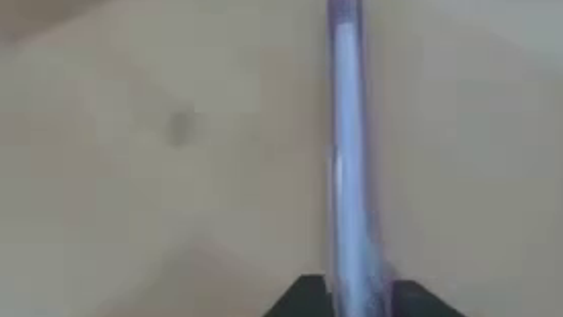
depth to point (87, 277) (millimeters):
122
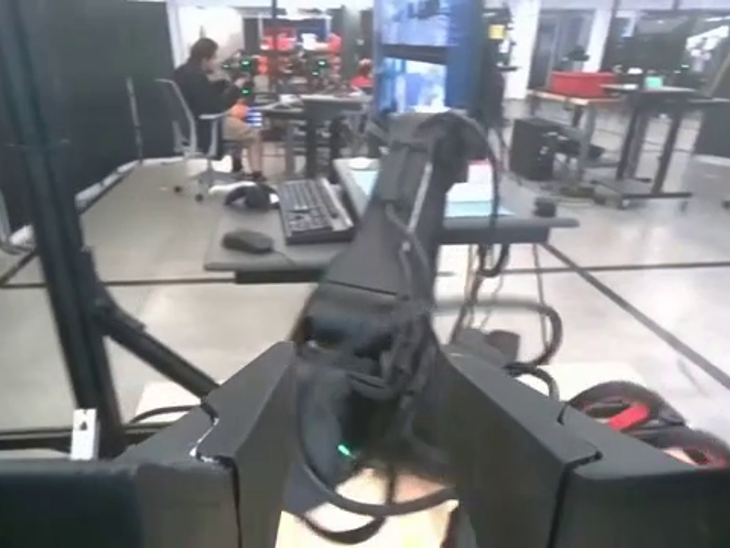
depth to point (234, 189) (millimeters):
1308
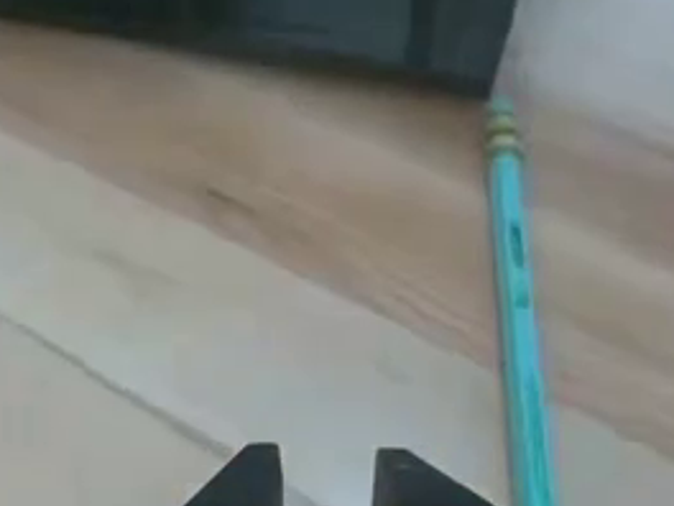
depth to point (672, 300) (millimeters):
186
